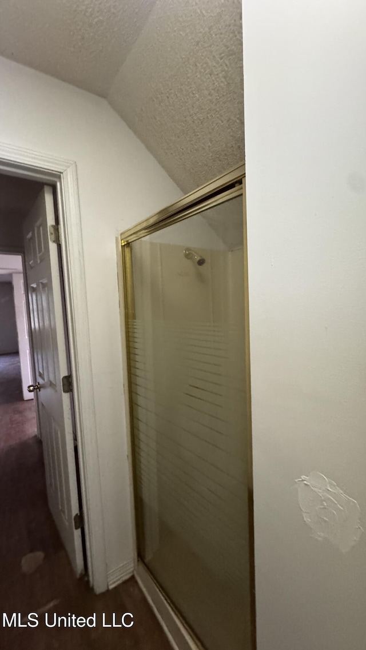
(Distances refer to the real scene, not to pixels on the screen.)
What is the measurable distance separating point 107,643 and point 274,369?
1.51 metres

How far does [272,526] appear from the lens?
24.8 inches

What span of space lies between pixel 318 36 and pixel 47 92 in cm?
118

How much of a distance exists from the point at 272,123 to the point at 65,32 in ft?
3.20

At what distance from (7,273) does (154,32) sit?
6519 mm

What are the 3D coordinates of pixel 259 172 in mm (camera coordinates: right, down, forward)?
(164, -329, 597)

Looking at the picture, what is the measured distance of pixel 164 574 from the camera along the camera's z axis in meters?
1.34

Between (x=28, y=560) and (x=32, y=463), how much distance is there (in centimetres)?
114

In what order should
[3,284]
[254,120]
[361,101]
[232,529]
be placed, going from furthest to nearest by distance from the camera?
[3,284] > [232,529] > [254,120] > [361,101]

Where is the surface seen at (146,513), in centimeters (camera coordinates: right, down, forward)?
(-20, 100, 147)

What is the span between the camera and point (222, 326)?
0.93m

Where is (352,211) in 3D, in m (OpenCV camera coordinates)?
(0.27, -0.18, 0.44)

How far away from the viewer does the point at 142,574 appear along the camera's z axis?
146cm

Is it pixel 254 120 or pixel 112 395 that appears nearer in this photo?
pixel 254 120

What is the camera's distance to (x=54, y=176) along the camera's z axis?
4.07 ft

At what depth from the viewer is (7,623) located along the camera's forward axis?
50.4 inches

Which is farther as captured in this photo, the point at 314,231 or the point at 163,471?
the point at 163,471

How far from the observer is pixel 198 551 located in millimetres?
1130

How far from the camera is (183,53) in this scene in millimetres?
954

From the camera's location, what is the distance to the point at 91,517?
1.37 meters

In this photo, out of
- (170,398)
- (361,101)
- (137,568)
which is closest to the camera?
(361,101)

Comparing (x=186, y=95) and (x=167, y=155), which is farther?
(x=167, y=155)

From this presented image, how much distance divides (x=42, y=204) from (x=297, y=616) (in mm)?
1772
